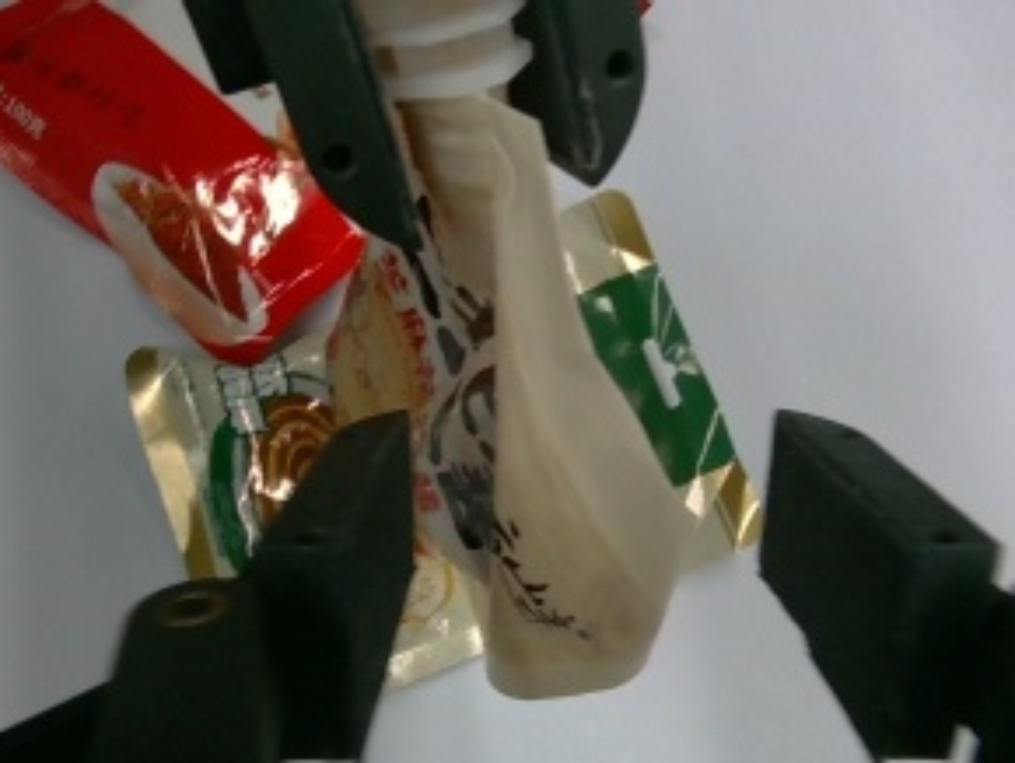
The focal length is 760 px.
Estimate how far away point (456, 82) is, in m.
0.07
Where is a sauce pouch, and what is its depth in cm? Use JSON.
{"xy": [236, 425], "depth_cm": 22.6}
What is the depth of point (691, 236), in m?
0.29
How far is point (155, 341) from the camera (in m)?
0.25
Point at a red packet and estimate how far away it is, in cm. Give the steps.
Pixel: (50, 82)
Edges: (71, 218), (193, 78)
Span in pixels = √((193 − 71)² + (218 − 78)²) = 186 px
Physical span ≈ 6.2 cm
Distance = focal length × physical span / span in pixels = 760 × 6.2 / 186 = 25.3 cm
